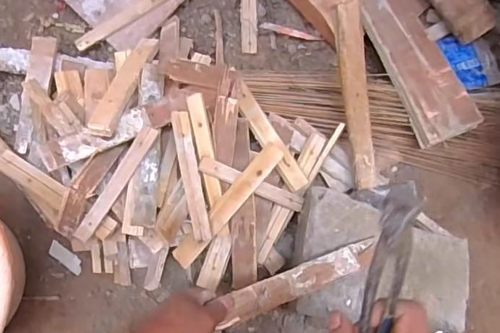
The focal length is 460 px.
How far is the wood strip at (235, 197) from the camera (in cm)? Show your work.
Edges: (282, 143), (179, 263)
Physical size ≈ 20.6 cm
Apparent size = sqrt((282 - 179)^2 + (263 - 143)^2) = 158 px
Depth = focal length * physical size / apparent size = 460 * 20.6 / 158 = 60.0 cm
